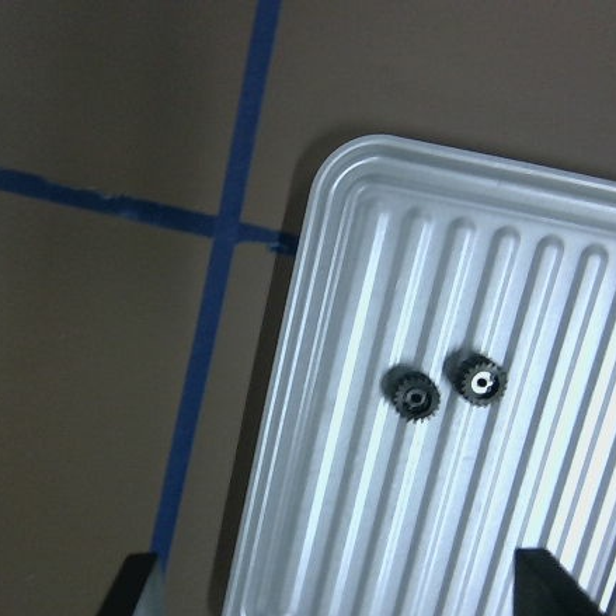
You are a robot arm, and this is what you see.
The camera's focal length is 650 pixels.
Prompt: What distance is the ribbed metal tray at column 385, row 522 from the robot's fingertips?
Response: Around 15.9cm.

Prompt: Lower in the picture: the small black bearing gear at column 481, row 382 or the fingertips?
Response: The fingertips.

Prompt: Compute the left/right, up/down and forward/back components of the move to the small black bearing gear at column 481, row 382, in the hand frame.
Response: Right by 7.6cm / up by 2.4cm / forward by 13.9cm.

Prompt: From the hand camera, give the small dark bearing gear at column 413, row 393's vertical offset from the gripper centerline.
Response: Up by 2.0cm.

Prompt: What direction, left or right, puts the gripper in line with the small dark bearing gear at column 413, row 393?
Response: Right.

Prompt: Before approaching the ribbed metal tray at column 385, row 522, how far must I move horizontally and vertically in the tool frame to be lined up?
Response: Right by 3.4cm / down by 4.6cm.

